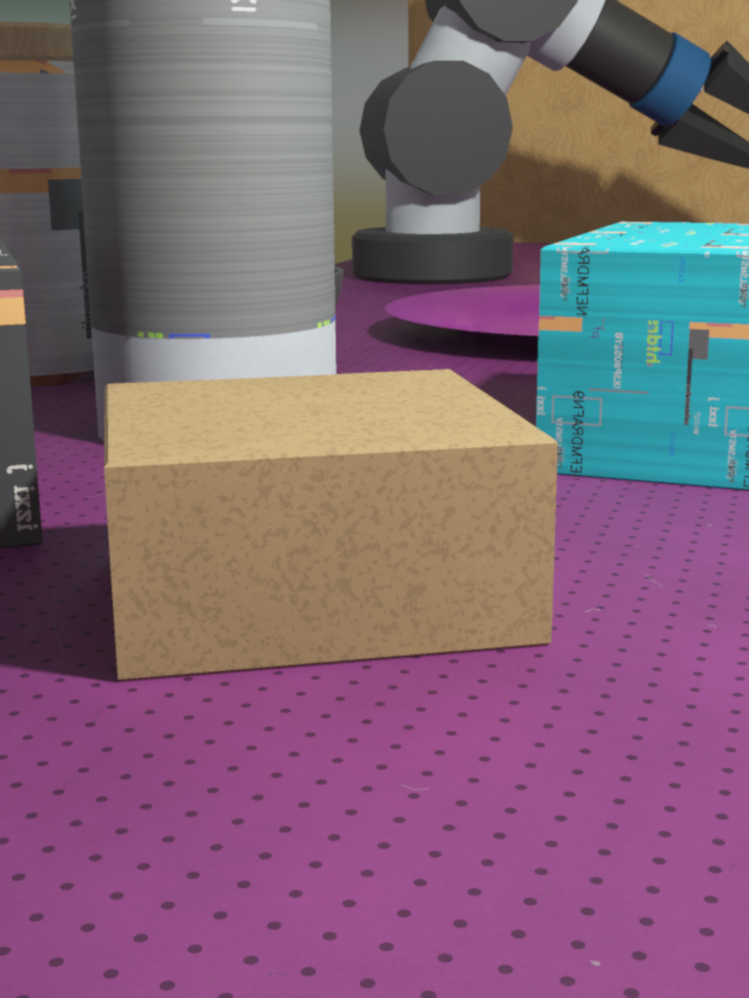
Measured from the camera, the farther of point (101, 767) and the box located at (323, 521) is the box located at (323, 521).
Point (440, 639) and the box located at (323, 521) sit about 1.4 inches from each other.
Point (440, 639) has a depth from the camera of 10.5 inches.
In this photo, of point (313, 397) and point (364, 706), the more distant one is point (313, 397).
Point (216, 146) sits 16.2 inches from the camera.
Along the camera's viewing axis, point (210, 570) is 10.0 inches out.
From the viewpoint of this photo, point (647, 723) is 9.3 inches away.
